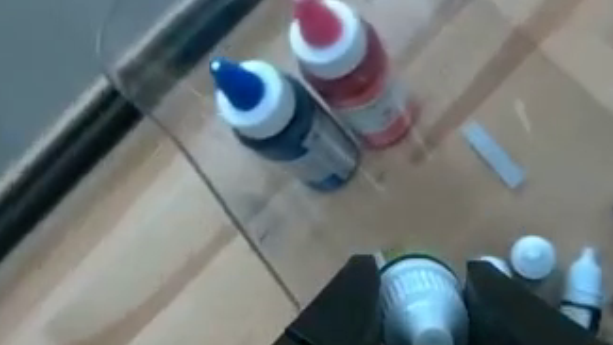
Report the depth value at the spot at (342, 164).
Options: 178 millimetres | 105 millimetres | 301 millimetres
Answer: 301 millimetres
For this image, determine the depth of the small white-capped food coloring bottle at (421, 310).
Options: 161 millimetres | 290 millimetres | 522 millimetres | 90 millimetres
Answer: 90 millimetres
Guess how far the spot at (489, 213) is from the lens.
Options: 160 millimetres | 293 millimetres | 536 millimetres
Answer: 293 millimetres
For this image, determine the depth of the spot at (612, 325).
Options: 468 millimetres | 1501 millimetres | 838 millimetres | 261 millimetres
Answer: 261 millimetres
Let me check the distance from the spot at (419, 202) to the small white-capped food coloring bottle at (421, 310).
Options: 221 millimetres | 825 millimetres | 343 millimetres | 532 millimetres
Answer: 221 millimetres
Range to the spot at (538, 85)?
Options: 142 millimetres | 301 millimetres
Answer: 301 millimetres
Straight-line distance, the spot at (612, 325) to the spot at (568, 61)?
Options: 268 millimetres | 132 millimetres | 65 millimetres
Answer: 132 millimetres
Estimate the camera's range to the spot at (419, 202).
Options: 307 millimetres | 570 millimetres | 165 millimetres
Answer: 307 millimetres
